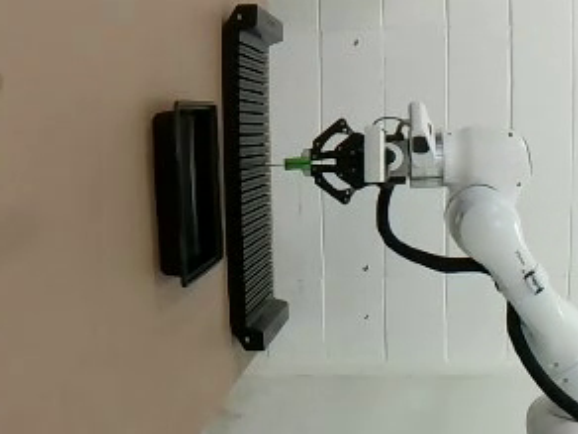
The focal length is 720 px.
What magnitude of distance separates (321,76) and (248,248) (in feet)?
3.865

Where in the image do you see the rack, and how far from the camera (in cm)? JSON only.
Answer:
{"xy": [248, 199], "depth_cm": 100.1}

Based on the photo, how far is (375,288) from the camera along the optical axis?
7.051 feet

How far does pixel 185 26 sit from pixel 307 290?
146.5 cm

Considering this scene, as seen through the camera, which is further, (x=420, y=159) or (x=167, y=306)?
(x=420, y=159)

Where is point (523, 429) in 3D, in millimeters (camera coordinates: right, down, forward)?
(725, 657, 2078)

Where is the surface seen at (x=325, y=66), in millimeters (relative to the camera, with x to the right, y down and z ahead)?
(100, -441, 2070)

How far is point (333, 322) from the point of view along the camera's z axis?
7.132 feet

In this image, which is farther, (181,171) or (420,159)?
(420,159)

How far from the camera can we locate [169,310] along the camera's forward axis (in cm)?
75.5

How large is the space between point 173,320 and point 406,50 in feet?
4.803

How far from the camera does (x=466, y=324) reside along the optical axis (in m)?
2.099

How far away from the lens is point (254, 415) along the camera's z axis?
7.405 feet

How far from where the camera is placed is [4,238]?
450mm

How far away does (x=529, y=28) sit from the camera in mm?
1936

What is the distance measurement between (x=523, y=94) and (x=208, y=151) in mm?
1398

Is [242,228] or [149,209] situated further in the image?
[242,228]

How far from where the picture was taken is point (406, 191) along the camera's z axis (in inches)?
82.46
